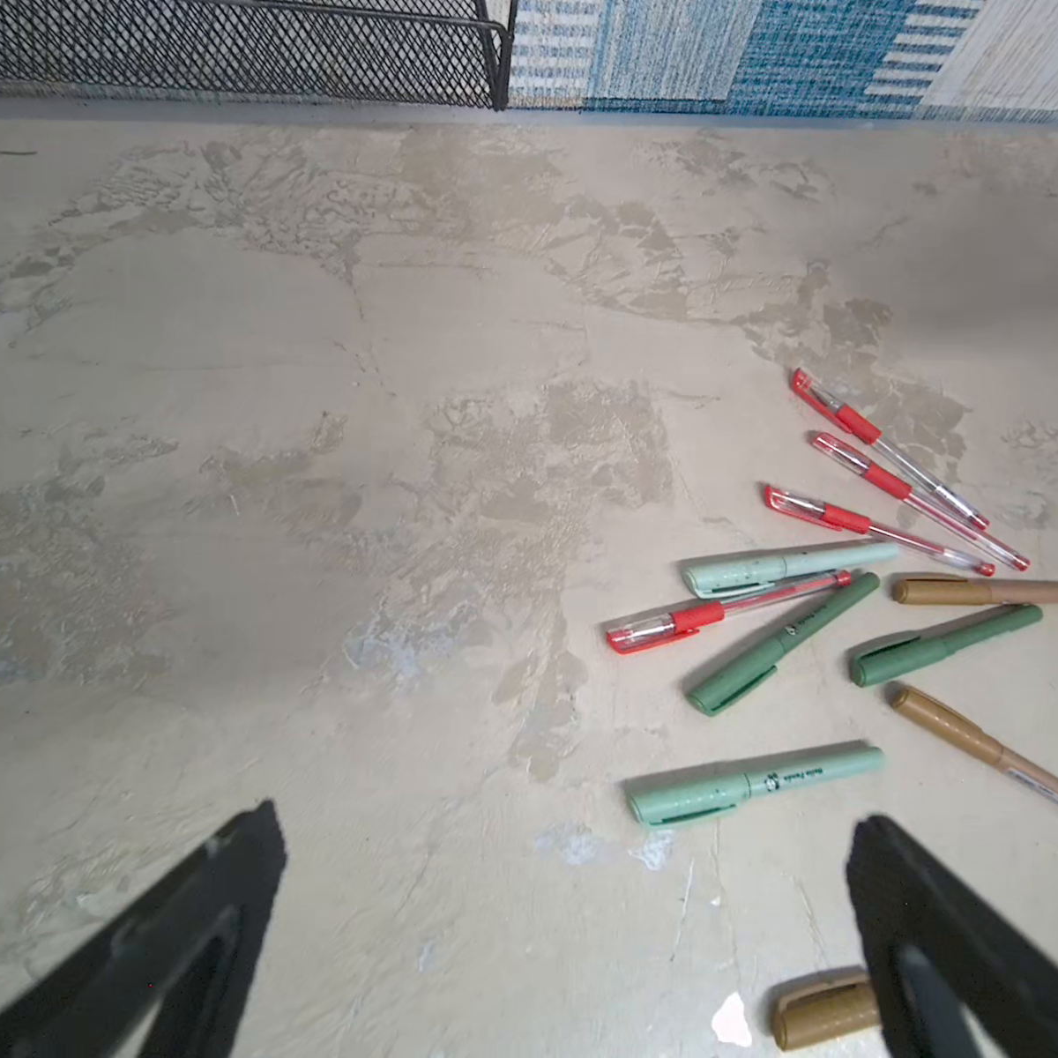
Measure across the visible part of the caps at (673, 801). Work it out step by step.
Physical span: about 5.8 cm
Edges: (631, 807), (749, 793)
Apparent span = sqrt((749 - 631)^2 + (807 - 793)^2) = 119 px
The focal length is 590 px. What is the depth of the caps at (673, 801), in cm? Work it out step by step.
Distance = focal length * physical span / apparent span = 590 * 5.8 / 119 = 28.8 cm
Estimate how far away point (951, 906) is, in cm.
6.5
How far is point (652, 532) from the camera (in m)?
0.337
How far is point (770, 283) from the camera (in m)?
0.430
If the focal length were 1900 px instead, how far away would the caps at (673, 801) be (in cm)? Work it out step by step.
Distance = focal length * physical span / apparent span = 1900 * 5.8 / 119 = 92.6 cm
